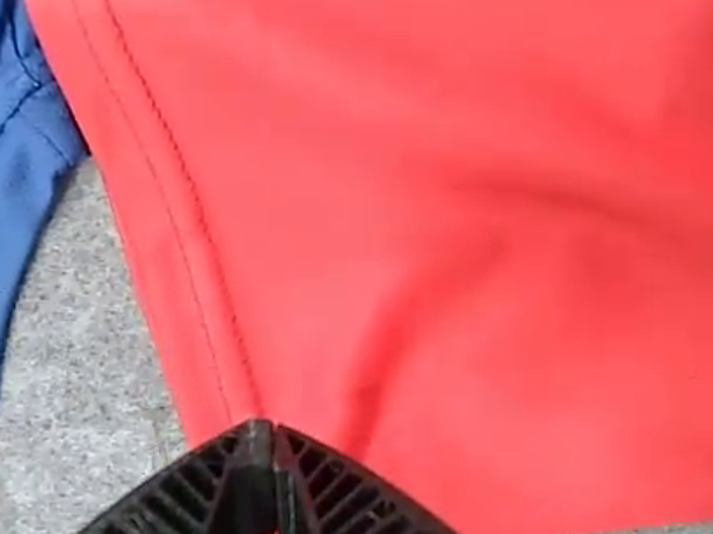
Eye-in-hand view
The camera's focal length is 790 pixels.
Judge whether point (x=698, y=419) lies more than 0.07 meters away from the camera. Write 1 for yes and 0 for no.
1
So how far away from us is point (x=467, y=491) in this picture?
About 0.190 meters from the camera.
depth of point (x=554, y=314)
The camera is 0.183 meters from point (x=554, y=314).
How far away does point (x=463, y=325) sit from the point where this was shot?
It's roughly 0.185 meters from the lens.
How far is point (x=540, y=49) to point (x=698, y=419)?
Roughly 0.090 meters in a straight line.
